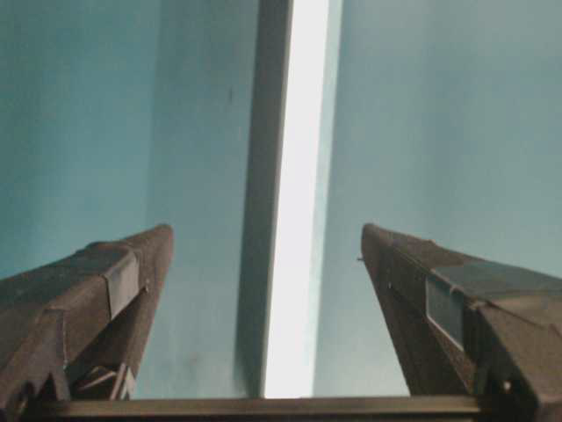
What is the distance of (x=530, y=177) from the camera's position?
0.27 m

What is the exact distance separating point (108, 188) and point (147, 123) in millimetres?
39

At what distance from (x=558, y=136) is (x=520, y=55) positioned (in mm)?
43

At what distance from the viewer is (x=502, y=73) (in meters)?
0.27

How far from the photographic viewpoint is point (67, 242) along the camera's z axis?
0.950 ft

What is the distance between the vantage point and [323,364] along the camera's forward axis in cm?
29.7

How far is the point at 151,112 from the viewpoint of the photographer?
0.29 m

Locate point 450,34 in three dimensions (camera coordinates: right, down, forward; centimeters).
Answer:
(8.7, -8.4, 27.0)

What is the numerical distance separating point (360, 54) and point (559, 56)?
9.3cm

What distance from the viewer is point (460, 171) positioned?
0.904 feet

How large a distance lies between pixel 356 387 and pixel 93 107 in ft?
0.66

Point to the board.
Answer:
(304, 175)

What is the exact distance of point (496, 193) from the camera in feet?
0.90

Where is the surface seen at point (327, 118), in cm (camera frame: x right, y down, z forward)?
(2.9, -4.5, 28.5)

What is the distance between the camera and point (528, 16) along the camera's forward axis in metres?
0.26
